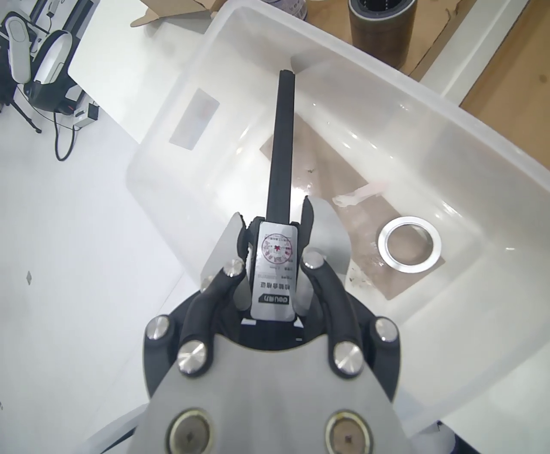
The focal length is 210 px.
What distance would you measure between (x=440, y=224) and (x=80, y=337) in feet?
8.408

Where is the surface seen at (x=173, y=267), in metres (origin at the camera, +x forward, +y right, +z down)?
(1.265, -0.629, 0.308)

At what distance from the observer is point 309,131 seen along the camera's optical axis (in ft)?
0.743

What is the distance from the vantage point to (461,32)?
174 mm

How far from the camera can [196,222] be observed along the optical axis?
256 mm

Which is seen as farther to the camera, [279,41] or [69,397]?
[69,397]

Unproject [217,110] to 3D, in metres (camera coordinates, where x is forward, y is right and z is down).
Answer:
(0.213, -0.060, -0.113)

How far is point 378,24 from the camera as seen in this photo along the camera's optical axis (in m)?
0.142

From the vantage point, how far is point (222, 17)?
6.08 inches

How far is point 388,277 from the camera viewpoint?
19.3 cm

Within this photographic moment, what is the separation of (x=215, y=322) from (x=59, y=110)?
108.11 inches

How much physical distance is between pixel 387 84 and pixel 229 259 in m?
0.133

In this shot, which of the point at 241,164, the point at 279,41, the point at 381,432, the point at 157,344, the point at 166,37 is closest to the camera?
the point at 381,432

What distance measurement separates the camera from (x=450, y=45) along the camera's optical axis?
178 millimetres

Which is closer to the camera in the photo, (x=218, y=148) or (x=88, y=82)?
(x=218, y=148)

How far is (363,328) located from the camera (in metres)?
0.071

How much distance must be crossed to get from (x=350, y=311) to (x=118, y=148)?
6.488ft

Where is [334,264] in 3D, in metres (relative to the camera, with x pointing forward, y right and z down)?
(0.089, 0.026, 0.020)

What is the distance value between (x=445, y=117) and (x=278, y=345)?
147 millimetres

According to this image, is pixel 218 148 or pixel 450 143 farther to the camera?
pixel 218 148

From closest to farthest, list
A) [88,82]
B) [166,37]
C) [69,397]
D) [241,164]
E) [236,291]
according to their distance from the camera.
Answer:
[236,291] → [241,164] → [166,37] → [88,82] → [69,397]

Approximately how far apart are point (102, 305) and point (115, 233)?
59.2cm

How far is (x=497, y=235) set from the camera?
6.41 inches
